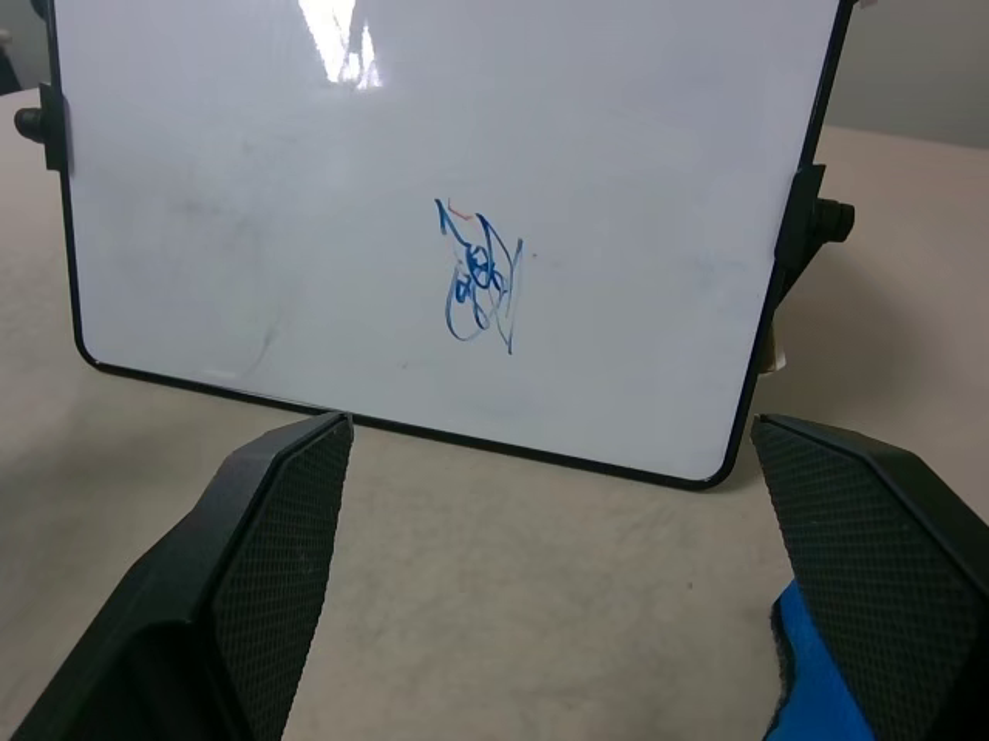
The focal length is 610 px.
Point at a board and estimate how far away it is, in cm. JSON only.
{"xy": [311, 203], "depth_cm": 22.7}
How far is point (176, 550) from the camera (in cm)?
6.0
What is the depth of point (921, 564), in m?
0.063
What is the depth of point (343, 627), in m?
0.183
